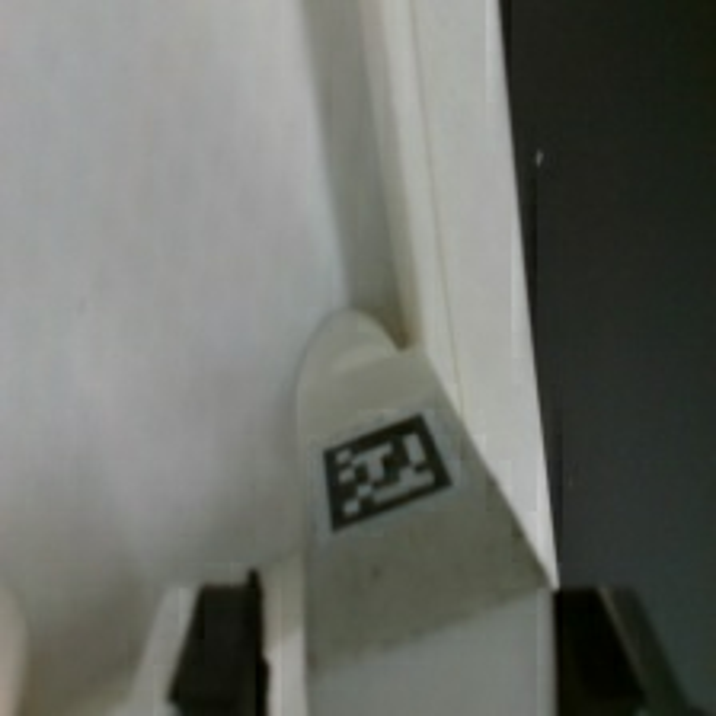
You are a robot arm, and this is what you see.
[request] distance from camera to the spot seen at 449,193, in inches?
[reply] Judging by eye, the spot seen at 449,193 is 5 inches from the camera.
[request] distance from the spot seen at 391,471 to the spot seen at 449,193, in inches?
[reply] The direct distance between the spot seen at 391,471 and the spot seen at 449,193 works out to 2 inches.
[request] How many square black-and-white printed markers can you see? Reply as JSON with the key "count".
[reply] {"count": 1}
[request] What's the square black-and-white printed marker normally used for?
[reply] It's normally read by a camera to identify a part and track its position and orientation.
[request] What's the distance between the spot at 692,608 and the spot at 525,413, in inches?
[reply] A string stretched from the spot at 692,608 to the spot at 525,413 would measure 4 inches.
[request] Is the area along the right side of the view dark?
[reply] Yes, the right side is mostly a dark, nearly black area.
